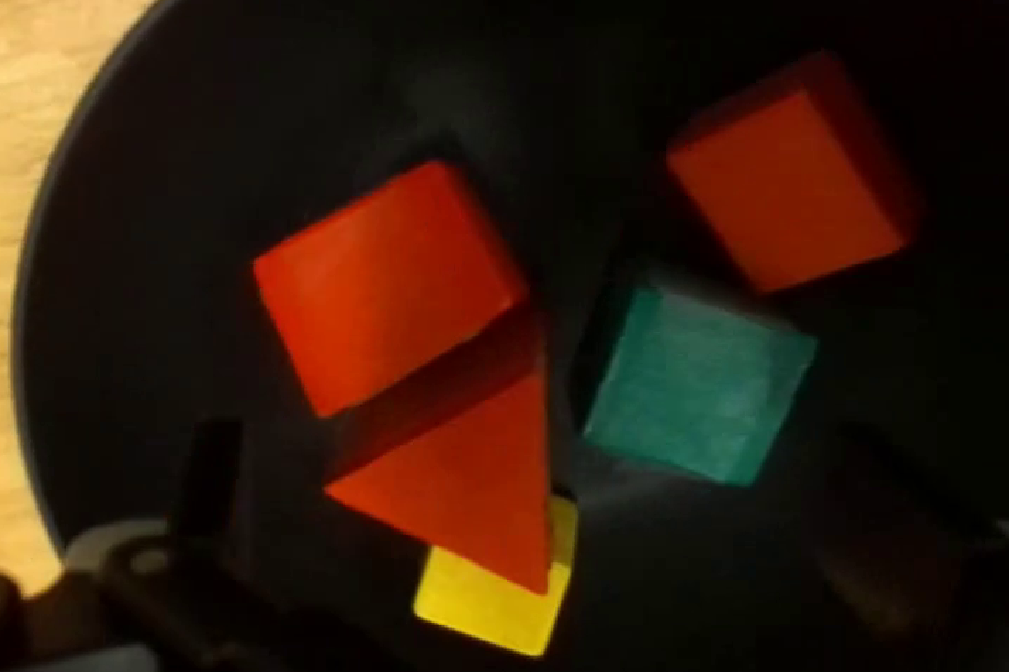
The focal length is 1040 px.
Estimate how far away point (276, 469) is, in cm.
21.9
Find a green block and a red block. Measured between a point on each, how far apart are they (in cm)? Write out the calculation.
Green block: at (704, 367), depth: about 18.5 cm
Red block: at (389, 283), depth: about 17.9 cm
Offset in the image plane: about 5.8 cm
Depth offset = 18.5 - 17.9 = 0.6 cm
Total distance = sqrt(offset in the image plane^2 + depth offset^2) = sqrt(5.8^2 + 0.6^2) = 5.8 cm
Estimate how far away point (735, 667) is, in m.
0.197
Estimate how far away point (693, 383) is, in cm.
18.7
